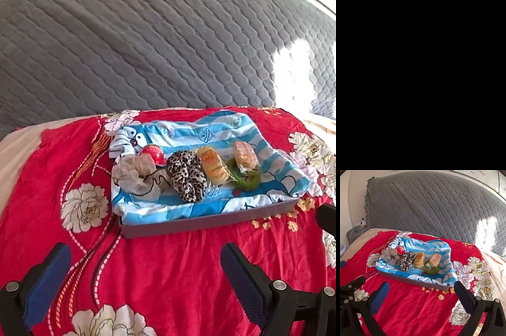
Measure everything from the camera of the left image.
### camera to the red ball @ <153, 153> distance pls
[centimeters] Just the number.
35

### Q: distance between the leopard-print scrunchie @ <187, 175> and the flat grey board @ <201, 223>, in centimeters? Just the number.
8

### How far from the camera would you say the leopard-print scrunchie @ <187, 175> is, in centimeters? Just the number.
33

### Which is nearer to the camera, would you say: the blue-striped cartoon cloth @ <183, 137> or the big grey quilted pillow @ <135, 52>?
blue-striped cartoon cloth

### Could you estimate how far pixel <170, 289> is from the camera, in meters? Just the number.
0.22

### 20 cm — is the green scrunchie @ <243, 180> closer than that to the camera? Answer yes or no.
No

